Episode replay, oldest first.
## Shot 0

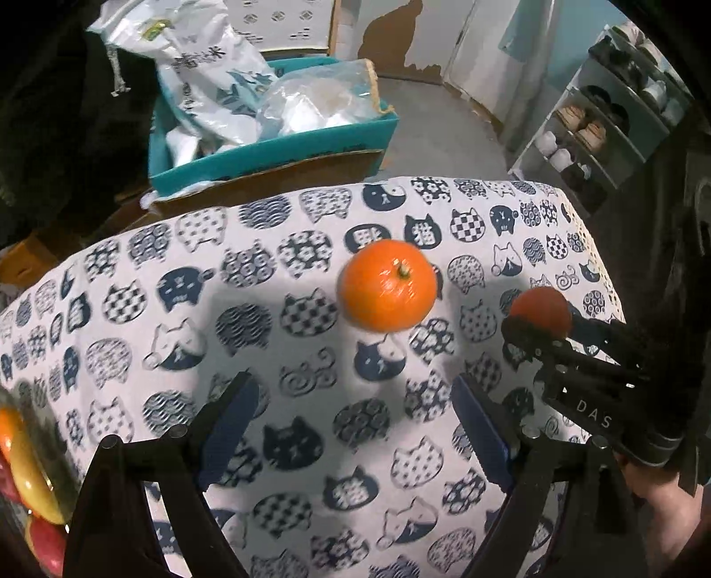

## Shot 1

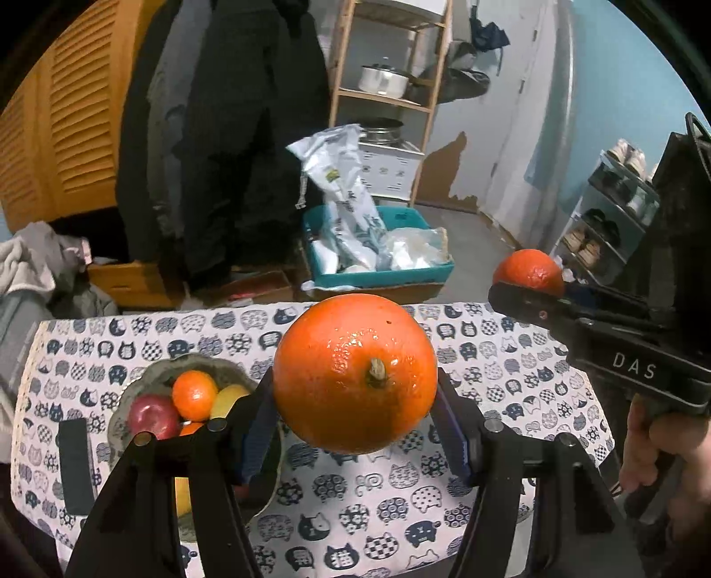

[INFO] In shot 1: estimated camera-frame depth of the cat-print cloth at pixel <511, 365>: 18 inches
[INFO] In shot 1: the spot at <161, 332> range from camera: 14 inches
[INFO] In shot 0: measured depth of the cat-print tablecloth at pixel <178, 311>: 7 inches
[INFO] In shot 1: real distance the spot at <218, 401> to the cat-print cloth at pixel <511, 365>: 20 inches
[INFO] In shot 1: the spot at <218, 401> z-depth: 11 inches
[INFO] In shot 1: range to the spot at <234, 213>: 23 inches
